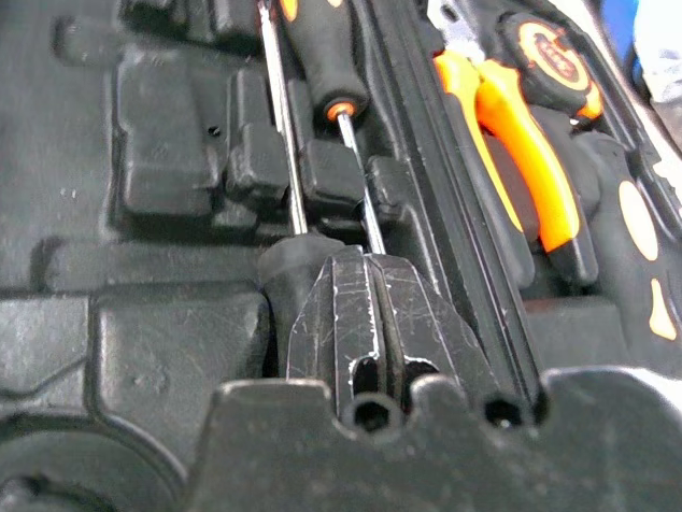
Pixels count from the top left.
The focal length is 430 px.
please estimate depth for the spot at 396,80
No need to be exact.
15 cm.
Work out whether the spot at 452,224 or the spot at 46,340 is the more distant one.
The spot at 452,224.
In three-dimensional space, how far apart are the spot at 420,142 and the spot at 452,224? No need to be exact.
3 cm.
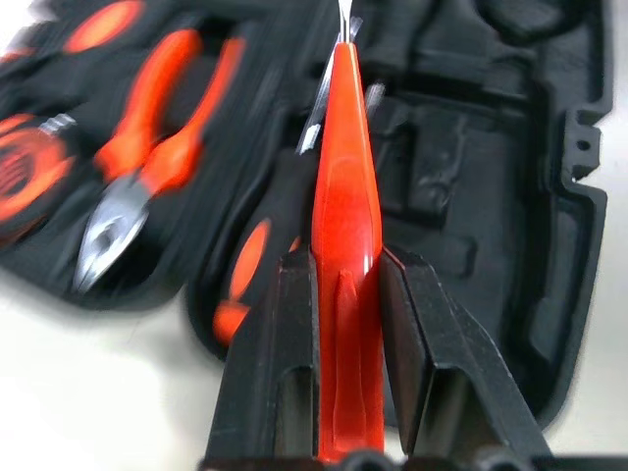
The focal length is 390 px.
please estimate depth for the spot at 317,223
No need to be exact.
9 cm.
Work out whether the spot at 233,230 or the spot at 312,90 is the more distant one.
The spot at 312,90.
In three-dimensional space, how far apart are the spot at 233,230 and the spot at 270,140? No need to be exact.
4 cm.
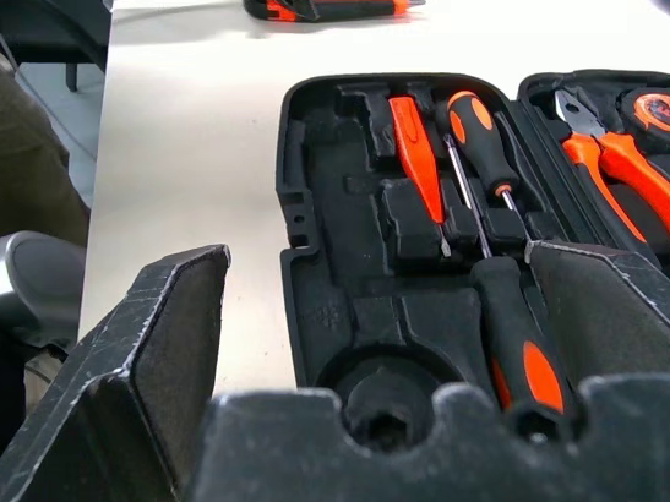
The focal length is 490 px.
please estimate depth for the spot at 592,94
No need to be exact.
31 cm.
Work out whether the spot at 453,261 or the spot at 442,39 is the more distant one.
The spot at 442,39.
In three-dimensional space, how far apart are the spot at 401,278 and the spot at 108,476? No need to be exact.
18 cm.
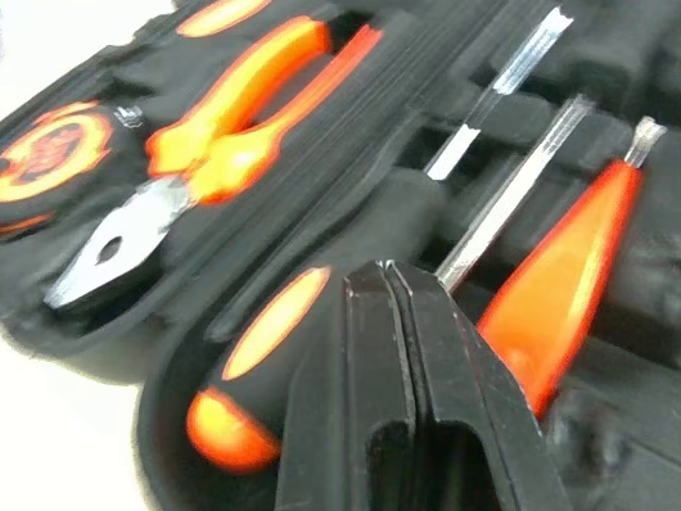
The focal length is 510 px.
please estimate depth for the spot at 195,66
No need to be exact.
19 cm.
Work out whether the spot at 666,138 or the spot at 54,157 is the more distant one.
The spot at 54,157.
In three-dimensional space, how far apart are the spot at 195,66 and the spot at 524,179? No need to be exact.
13 cm.
